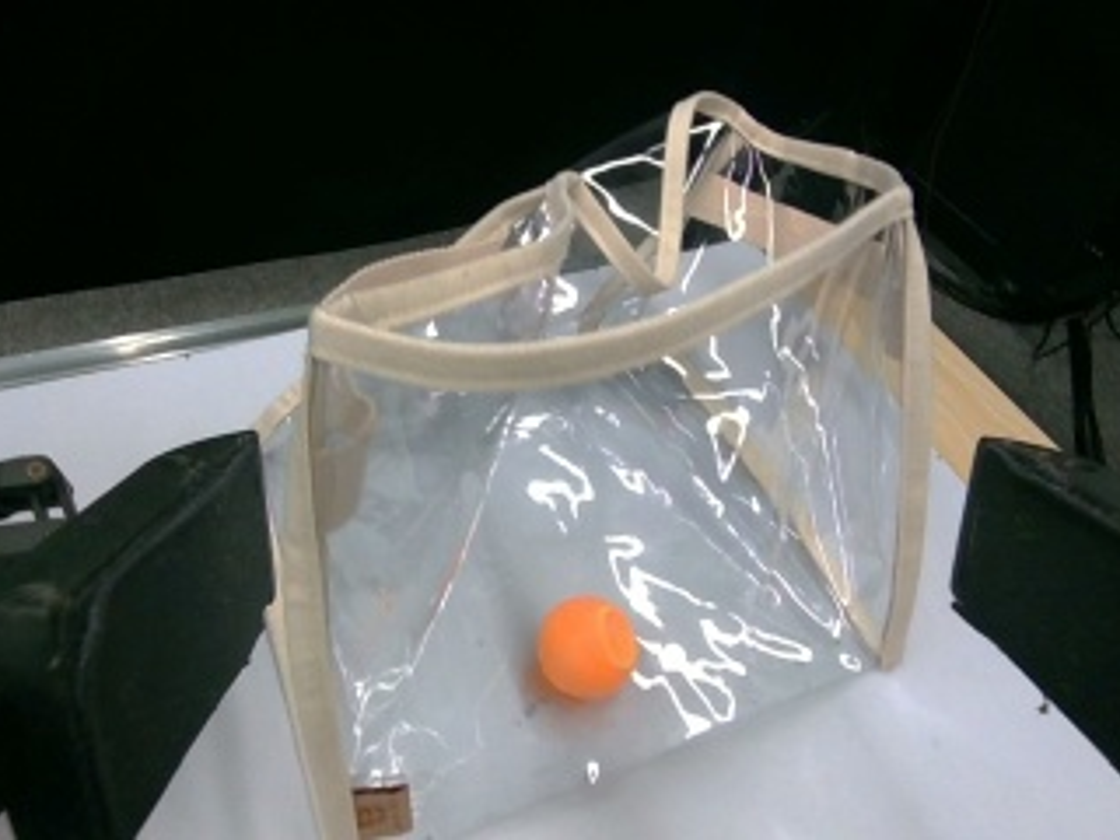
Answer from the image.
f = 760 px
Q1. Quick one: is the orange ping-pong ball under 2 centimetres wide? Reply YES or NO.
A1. NO

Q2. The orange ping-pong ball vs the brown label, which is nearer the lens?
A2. the brown label

